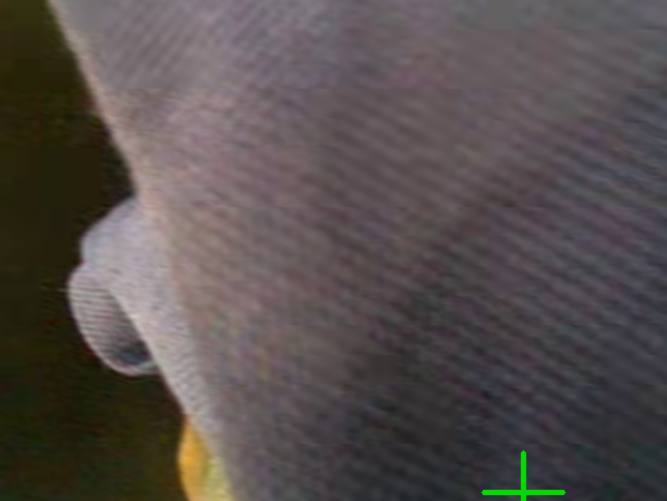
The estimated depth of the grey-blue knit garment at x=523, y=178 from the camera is 0.057 m.
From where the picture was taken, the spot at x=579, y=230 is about 0.057 m away.
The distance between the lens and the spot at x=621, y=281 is 0.057 m.
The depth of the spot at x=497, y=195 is 0.058 m.
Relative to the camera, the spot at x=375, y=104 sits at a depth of 0.059 m.
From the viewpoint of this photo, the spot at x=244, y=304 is 0.062 m away.
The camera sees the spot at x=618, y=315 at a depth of 0.058 m.
